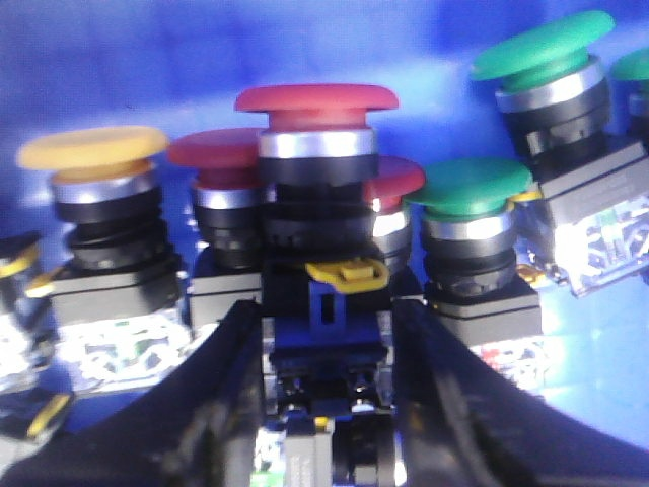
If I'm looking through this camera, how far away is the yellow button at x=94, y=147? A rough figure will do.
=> Approximately 13 centimetres.
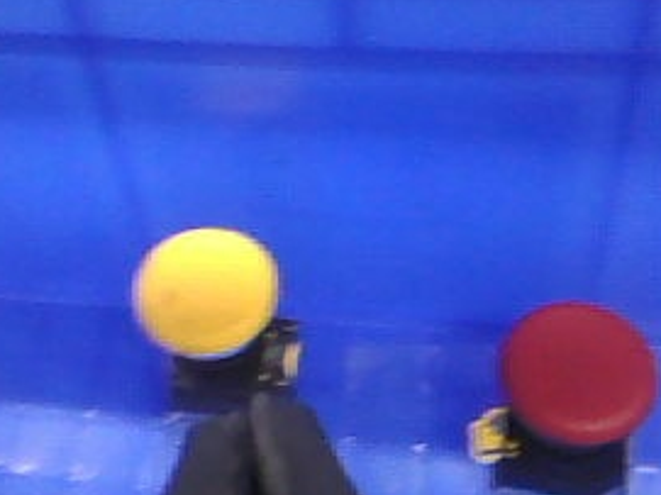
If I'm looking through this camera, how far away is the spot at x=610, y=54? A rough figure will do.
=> Approximately 28 centimetres.
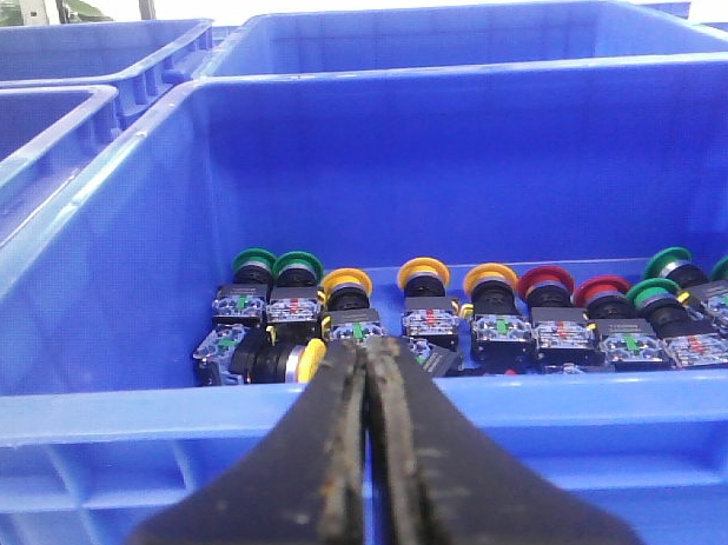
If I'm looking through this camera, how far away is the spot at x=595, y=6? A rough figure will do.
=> Approximately 65 centimetres.
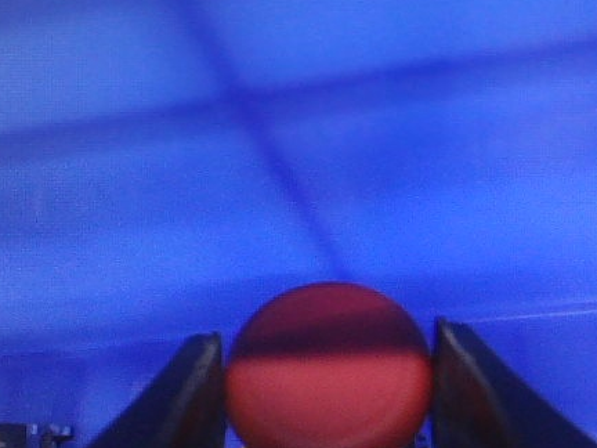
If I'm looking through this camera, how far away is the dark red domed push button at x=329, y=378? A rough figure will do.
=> Approximately 10 centimetres.
